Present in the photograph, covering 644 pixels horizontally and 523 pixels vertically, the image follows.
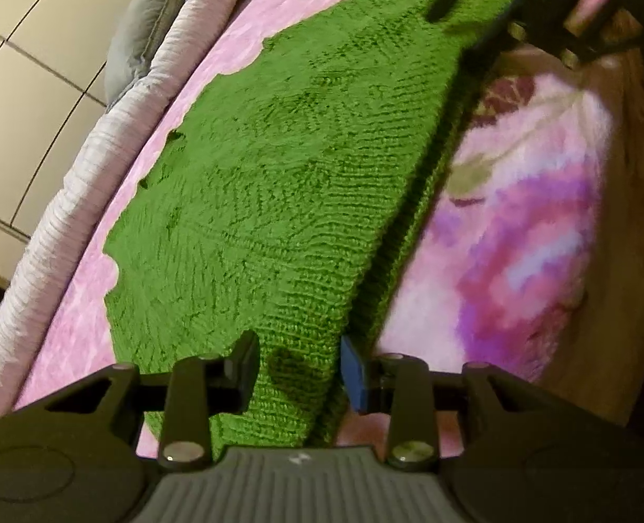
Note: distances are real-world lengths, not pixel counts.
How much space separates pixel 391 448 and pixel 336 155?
0.199m

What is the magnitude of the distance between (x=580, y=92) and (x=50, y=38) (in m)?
1.979

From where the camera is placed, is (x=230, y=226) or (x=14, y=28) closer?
(x=230, y=226)

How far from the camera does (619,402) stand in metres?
0.108

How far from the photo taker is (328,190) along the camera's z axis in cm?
22.7

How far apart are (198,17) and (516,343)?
2.775 feet

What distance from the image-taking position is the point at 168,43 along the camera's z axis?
27.33 inches

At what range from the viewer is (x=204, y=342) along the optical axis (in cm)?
24.3

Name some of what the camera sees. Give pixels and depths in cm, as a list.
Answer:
- green knit garment (281, 184): 26.2 cm
- pink flowered bed cover (517, 252): 15.5 cm
- grey pillow (145, 31): 69.9 cm
- rolled pale quilt (61, 225): 64.9 cm

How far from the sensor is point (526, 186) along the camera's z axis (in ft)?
0.536

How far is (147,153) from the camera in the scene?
66.0 centimetres

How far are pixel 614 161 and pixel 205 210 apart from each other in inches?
11.76

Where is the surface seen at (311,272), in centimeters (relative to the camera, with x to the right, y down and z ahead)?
(-0.5, 0.5, 20.4)

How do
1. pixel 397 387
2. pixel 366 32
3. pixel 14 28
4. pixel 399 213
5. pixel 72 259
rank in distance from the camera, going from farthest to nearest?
pixel 14 28 → pixel 72 259 → pixel 366 32 → pixel 399 213 → pixel 397 387

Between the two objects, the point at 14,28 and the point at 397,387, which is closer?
the point at 397,387

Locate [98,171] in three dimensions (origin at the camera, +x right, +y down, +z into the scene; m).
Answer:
(-0.428, -0.171, 0.667)

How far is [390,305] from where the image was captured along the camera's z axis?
0.186 metres

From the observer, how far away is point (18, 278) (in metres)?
0.644
